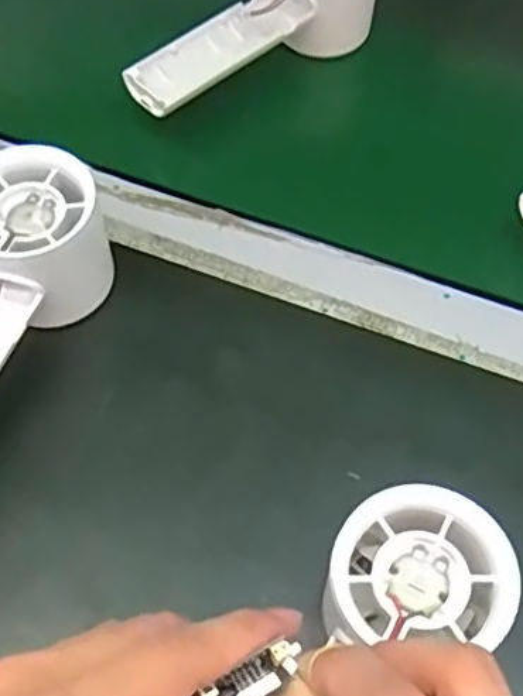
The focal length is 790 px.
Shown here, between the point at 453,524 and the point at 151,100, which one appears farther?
the point at 151,100

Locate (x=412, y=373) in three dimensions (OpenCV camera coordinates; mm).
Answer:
(65, 11, 341)

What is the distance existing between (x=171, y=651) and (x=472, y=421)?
0.570 feet

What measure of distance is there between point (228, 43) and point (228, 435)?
0.226m

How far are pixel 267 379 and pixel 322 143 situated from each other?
21.1cm

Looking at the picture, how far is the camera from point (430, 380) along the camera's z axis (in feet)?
1.111

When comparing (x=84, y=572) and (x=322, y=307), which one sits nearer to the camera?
(x=84, y=572)

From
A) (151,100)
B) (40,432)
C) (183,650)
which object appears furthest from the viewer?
(151,100)

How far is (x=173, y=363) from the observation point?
338 millimetres

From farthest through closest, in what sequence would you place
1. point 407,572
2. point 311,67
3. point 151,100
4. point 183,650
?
point 311,67 > point 151,100 > point 407,572 > point 183,650

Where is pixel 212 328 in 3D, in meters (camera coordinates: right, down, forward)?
(-0.021, -0.009, 0.347)

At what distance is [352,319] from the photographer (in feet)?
1.172

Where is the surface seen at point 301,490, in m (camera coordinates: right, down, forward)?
(0.016, 0.057, 0.310)

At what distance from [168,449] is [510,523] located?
13.8 cm

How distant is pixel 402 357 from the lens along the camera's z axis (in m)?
0.346

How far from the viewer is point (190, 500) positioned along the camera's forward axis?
0.307 meters

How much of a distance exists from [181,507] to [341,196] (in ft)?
0.882

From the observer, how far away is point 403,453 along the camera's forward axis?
1.045 ft

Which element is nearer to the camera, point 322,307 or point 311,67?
point 322,307

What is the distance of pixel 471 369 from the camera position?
0.344 meters

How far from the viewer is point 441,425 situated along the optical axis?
0.326m

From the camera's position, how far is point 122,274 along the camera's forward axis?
365 millimetres

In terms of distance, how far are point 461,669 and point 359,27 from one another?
0.367 m
